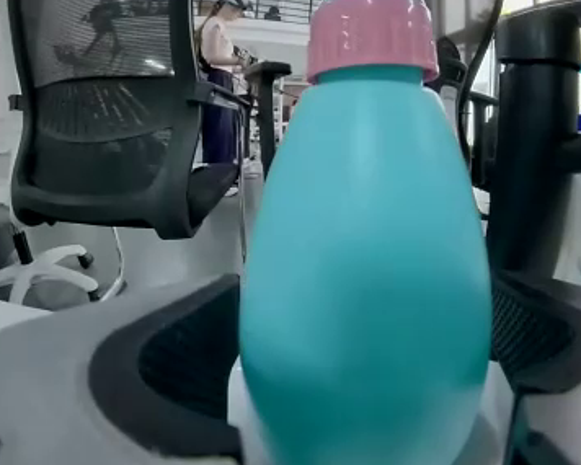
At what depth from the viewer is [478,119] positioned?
702 mm

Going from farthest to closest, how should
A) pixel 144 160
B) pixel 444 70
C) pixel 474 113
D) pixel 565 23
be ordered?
pixel 474 113, pixel 144 160, pixel 444 70, pixel 565 23

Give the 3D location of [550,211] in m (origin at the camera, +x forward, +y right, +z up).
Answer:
(0.074, 0.116, 0.001)

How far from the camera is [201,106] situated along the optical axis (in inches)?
16.56

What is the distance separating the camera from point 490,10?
31.2cm

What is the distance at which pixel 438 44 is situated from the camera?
36.6cm

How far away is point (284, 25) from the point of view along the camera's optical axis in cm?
407.7

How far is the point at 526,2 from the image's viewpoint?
147.4cm

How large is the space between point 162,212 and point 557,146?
1.647 ft

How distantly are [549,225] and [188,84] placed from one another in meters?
0.511

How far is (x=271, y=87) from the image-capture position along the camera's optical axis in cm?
53.7

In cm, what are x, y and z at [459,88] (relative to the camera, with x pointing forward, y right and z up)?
(36.2, 33.7, 28.4)

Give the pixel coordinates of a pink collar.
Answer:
(369,33)

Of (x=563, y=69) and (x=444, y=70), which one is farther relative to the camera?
(x=444, y=70)

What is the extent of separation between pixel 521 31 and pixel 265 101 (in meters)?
0.575

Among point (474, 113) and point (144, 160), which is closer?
point (144, 160)

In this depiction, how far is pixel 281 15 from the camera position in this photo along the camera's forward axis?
4064mm

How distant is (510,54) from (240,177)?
0.773 metres
